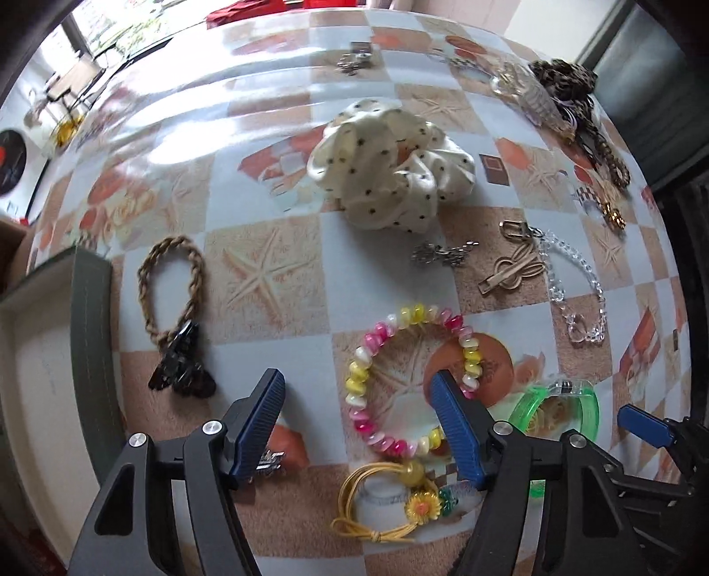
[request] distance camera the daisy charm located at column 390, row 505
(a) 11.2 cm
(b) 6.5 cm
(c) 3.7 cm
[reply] (a)
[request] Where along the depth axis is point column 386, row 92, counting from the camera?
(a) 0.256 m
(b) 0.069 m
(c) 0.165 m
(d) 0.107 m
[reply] (c)
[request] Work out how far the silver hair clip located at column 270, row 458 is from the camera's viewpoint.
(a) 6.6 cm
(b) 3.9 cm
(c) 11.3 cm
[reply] (c)
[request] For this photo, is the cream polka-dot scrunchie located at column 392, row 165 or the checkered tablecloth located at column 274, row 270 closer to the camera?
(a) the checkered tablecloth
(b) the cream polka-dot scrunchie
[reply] (b)
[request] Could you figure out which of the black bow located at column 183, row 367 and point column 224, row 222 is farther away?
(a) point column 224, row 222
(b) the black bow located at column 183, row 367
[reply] (a)
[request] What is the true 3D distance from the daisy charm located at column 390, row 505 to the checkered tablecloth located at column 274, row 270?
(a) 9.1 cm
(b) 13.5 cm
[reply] (b)
